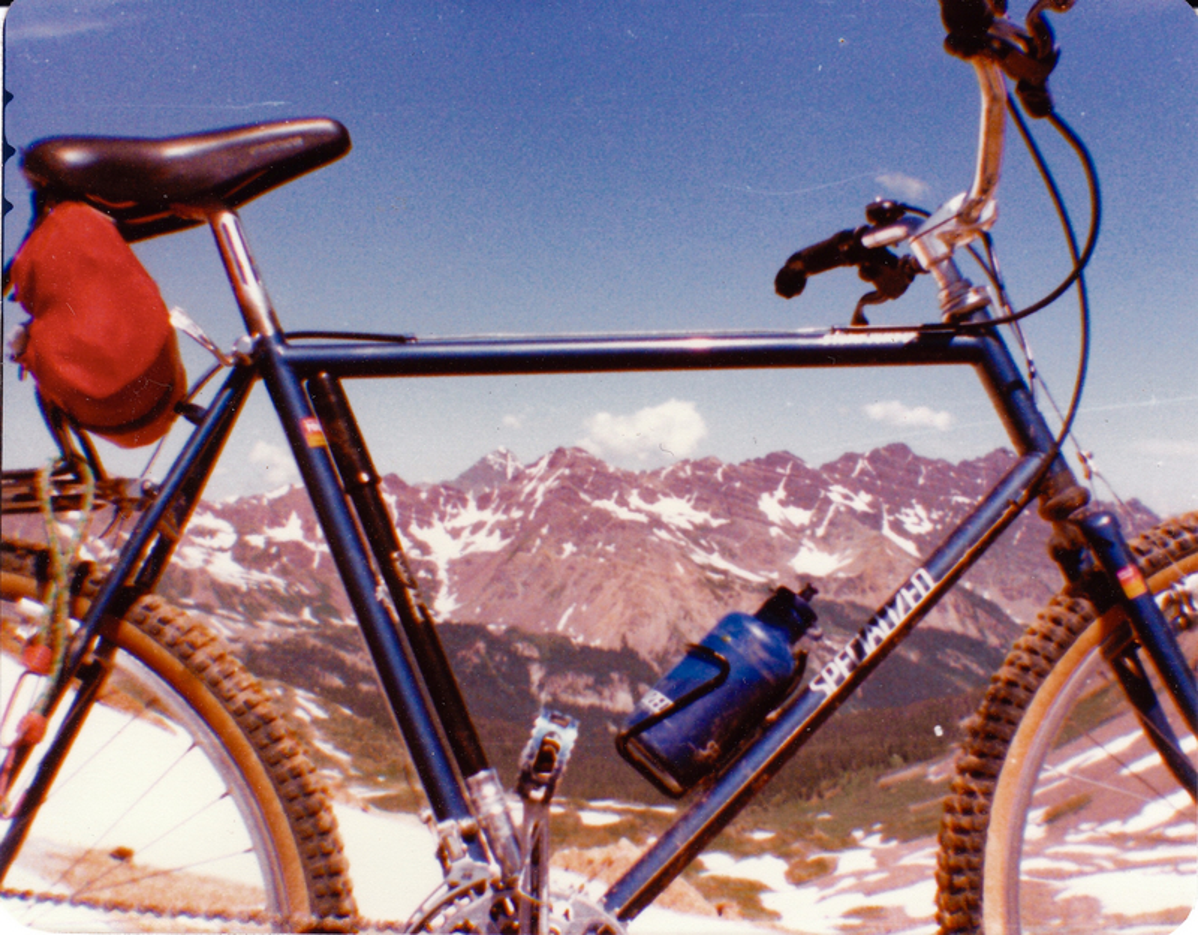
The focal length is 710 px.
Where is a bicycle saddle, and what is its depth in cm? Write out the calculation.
Pixel: (180, 171)
Edges: (33, 186), (348, 150)
Size in the image = sqrt((348 - 33)^2 + (186 - 150)^2) = 317 px
Physical size ≈ 25.1 cm
Depth = focal length * physical size / size in the image = 710 * 25.1 / 317 = 56.2 cm
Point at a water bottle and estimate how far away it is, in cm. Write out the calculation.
Pixel: (718, 693)
Edges: (641, 772), (815, 591)
Size in the image = sqrt((815 - 641)^2 + (772 - 591)^2) = 251 px
Physical size ≈ 20.8 cm
Depth = focal length * physical size / size in the image = 710 * 20.8 / 251 = 58.8 cm
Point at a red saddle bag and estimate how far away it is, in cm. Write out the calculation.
Pixel: (96, 327)
Edges: (51, 210), (144, 444)
Size in the image = sqrt((144 - 51)^2 + (444 - 210)^2) = 252 px
Physical size ≈ 20.4 cm
Depth = focal length * physical size / size in the image = 710 * 20.4 / 252 = 57.5 cm
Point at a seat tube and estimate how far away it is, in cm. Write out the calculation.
Pixel: (369, 601)
Edges: (265, 340), (476, 857)
Size in the image = sqrt((476 - 265)^2 + (857 - 340)^2) = 558 px
Physical size ≈ 43.8 cm
Depth = focal length * physical size / size in the image = 710 * 43.8 / 558 = 55.7 cm
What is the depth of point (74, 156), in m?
0.541
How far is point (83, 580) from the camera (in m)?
0.567
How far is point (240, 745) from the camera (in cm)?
57.0
